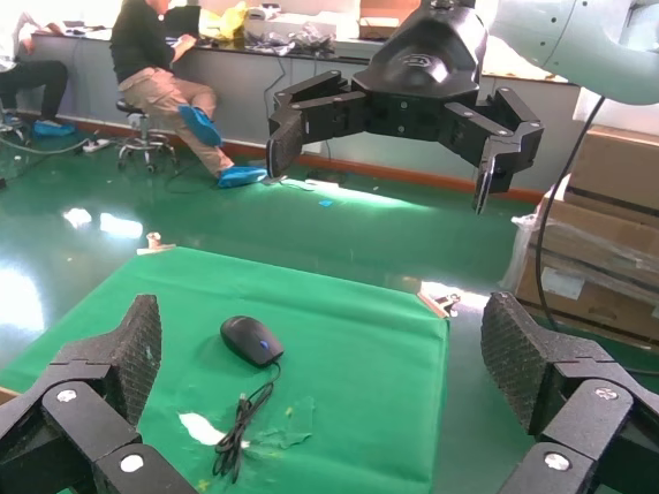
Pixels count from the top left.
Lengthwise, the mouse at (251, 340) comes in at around 85mm.
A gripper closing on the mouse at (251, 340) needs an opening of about 55mm.
